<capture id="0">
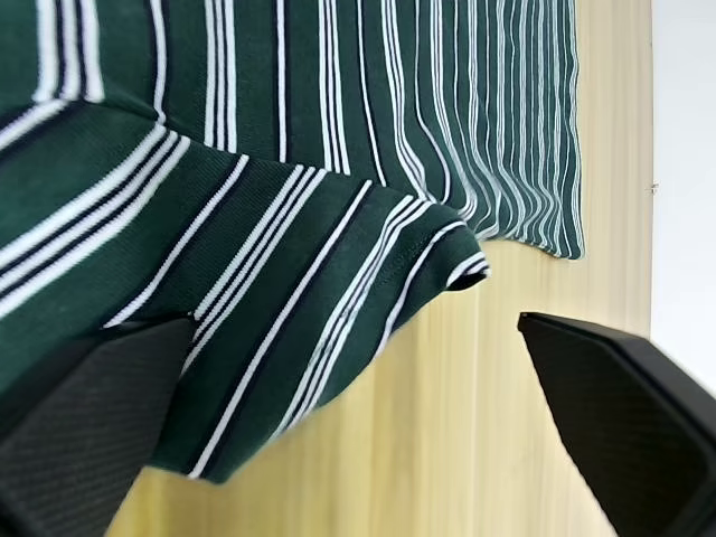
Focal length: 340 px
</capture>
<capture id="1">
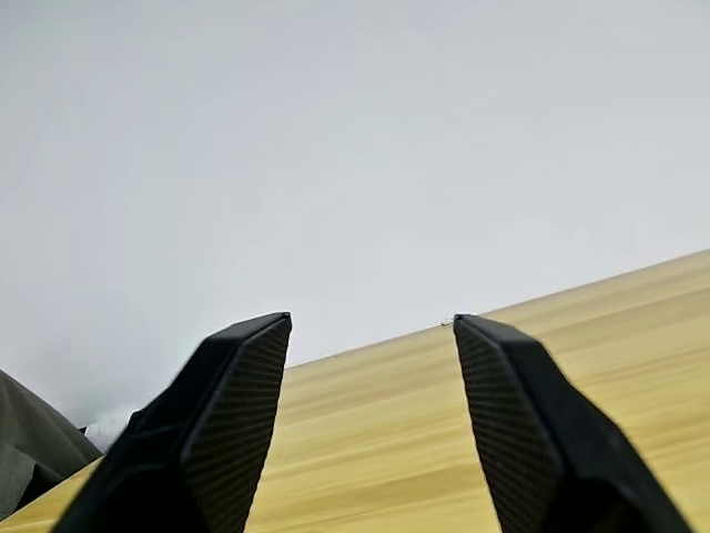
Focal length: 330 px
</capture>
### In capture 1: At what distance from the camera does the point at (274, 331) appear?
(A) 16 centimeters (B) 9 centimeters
B

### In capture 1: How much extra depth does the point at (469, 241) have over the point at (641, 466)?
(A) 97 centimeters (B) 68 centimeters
B

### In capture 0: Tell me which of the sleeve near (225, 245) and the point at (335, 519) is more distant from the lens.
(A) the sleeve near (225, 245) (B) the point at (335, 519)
B

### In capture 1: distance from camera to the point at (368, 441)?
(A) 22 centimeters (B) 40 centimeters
B

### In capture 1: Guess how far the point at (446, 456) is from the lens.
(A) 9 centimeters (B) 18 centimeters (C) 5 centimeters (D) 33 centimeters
D

